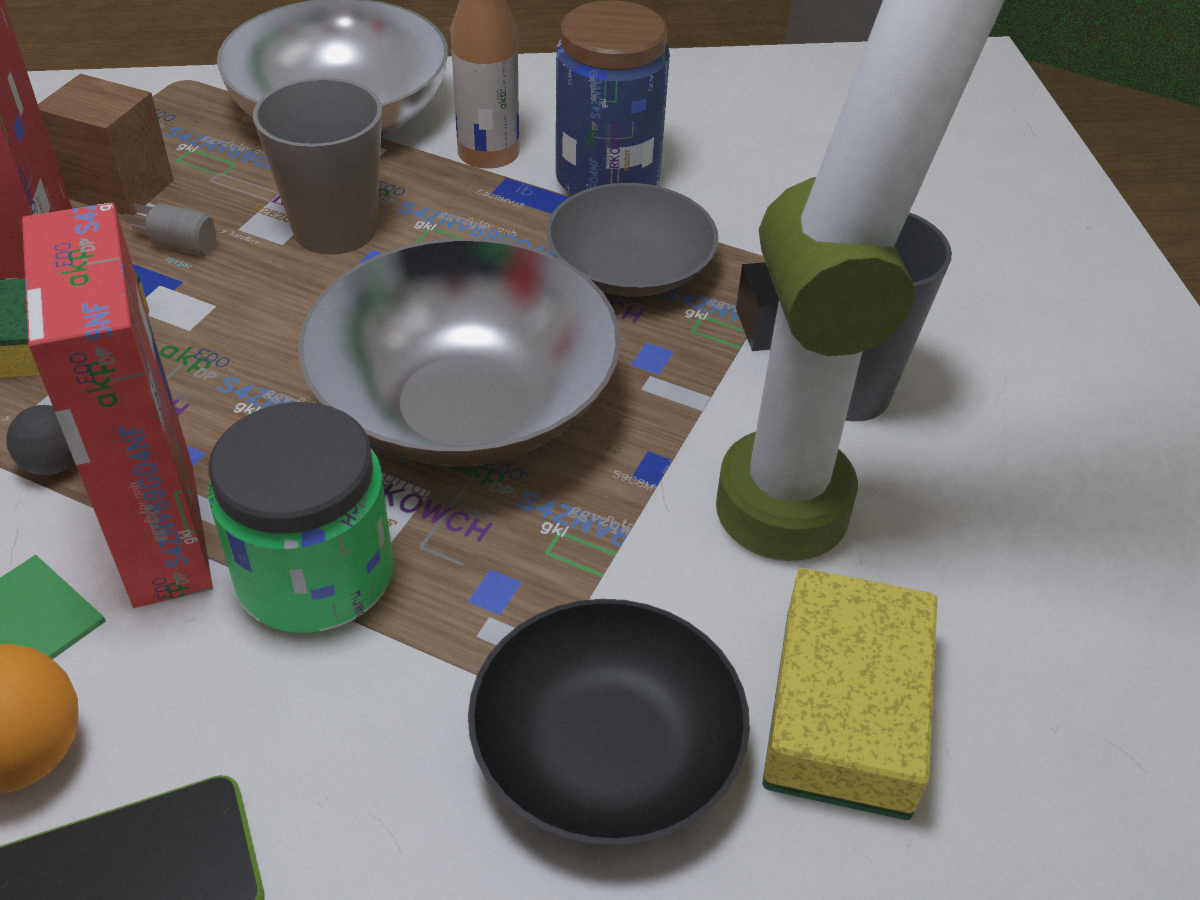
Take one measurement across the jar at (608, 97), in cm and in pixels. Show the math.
True size ≈ 7.5 cm
Endpoints: (556, 97), (665, 98)
Size in pixels = √((665 - 556)² + (98 - 97)²) = 109 px
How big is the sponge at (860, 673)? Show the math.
True size ≈ 11.3 cm
Endpoints: (841, 805), (875, 582)
Size in pixels = √((875 - 841)² + (805 - 582)²) = 226 px
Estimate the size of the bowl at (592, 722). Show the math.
True size ≈ 13.2 cm
Endpoints: (468, 722), (749, 722)
Size in pixels = 749 - 468 = 281 px
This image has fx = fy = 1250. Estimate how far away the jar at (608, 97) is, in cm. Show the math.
Depth = focal length · true size / size in pixels = 1250 · 7.5 / 109 = 86.0 cm
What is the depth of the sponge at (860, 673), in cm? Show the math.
Depth = focal length · true size / size in pixels = 1250 · 11.3 / 226 = 62.5 cm
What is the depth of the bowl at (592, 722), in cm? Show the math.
Depth = focal length · true size / size in pixels = 1250 · 13.2 / 281 = 58.7 cm
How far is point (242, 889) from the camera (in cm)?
54.7
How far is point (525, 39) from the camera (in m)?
2.945
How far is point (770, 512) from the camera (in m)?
0.672
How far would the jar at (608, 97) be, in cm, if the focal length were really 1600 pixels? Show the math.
Depth = focal length · true size / size in pixels = 1600 · 7.5 / 109 = 110.1 cm
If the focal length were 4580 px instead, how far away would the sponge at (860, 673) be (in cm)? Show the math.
Depth = focal length · true size / size in pixels = 4580 · 11.3 / 226 = 229.0 cm
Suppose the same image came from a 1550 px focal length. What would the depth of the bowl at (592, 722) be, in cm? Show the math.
Depth = focal length · true size / size in pixels = 1550 · 13.2 / 281 = 72.8 cm
